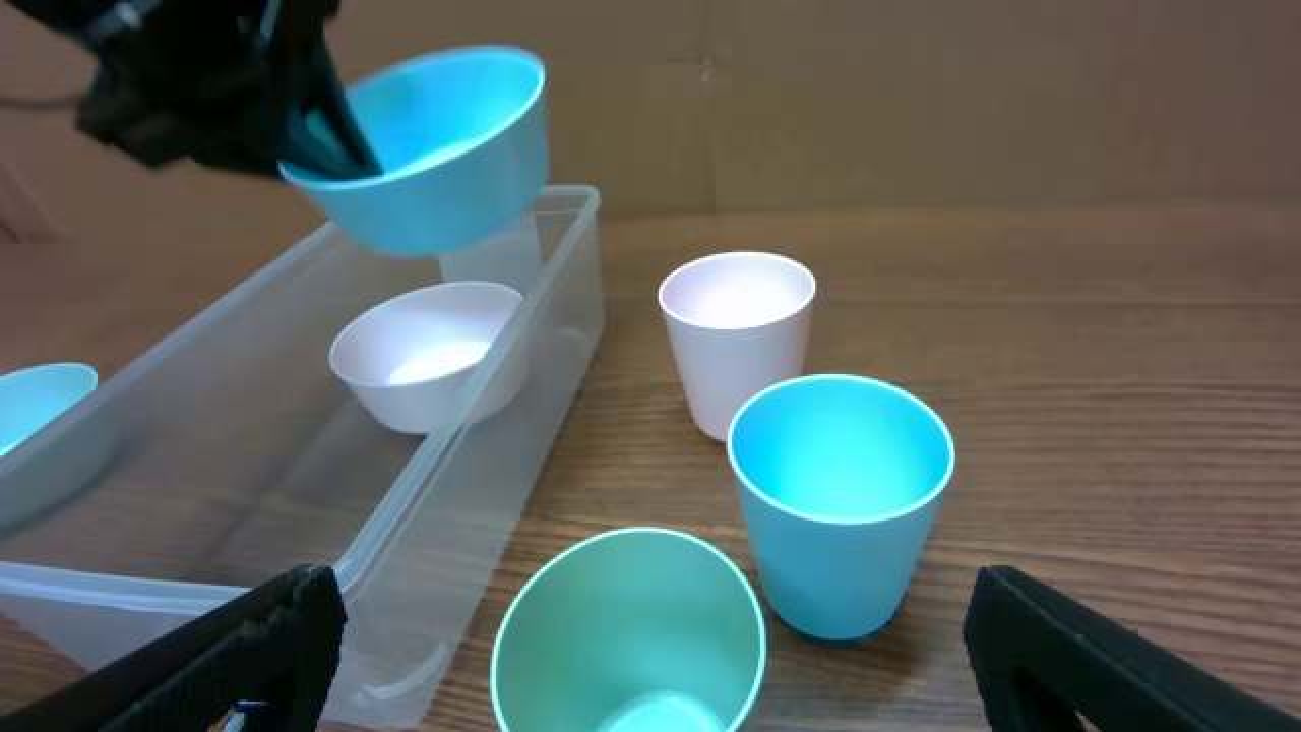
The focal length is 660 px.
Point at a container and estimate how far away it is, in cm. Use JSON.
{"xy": [255, 480], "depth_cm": 37.5}
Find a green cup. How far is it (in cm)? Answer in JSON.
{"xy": [631, 651], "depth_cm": 23.0}
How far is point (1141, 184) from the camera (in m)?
0.527
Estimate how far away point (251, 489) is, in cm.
37.9
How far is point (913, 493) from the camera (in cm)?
24.5
